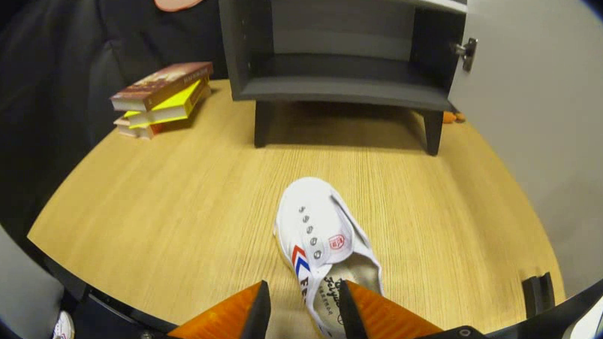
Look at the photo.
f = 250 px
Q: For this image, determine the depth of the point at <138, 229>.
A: Somewhere near 291 mm.
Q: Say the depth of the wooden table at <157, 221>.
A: Somewhere near 302 mm.
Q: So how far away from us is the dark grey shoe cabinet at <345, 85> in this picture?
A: That's 361 mm.
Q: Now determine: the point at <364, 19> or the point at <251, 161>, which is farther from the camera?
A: Looks like the point at <364, 19>.
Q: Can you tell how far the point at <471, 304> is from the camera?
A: 188 mm, roughly.
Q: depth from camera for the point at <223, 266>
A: Its depth is about 251 mm.
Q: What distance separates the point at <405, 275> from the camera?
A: Close to 233 mm.
